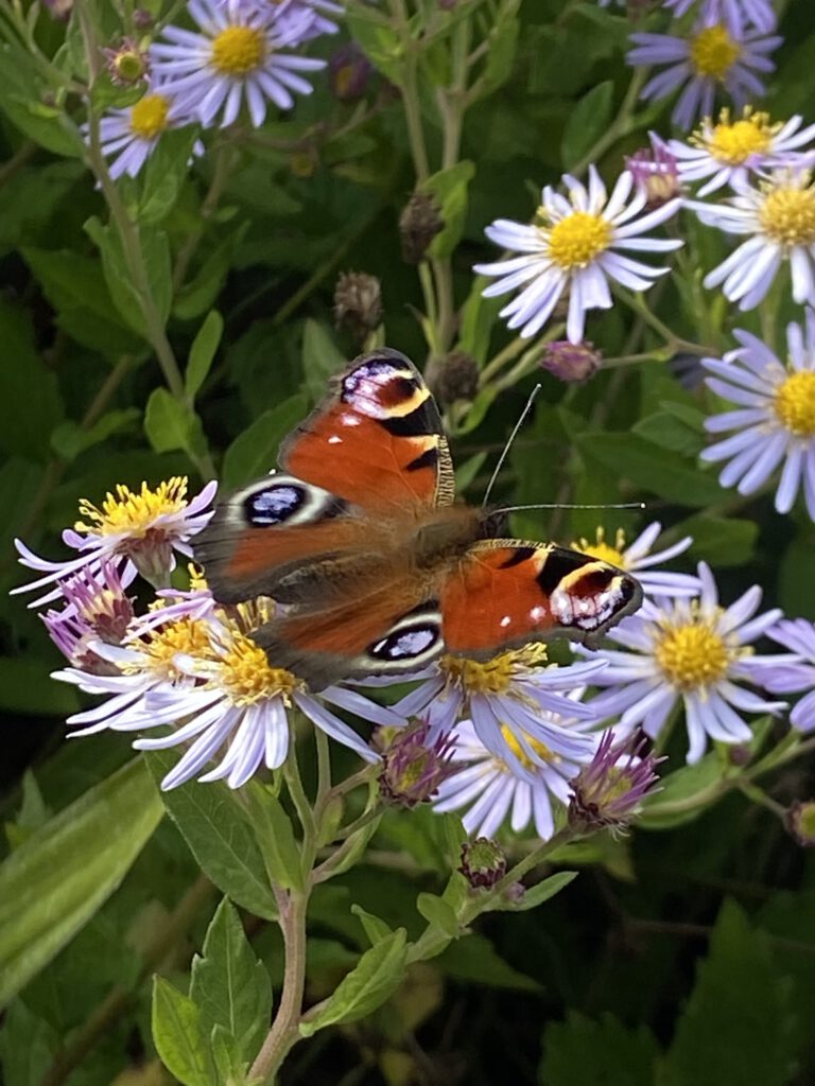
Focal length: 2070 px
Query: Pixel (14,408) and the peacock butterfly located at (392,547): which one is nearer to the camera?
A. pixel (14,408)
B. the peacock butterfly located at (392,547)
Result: B
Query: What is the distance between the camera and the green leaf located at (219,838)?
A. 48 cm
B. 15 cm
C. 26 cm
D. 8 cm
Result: C
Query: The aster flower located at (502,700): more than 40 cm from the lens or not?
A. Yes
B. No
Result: B
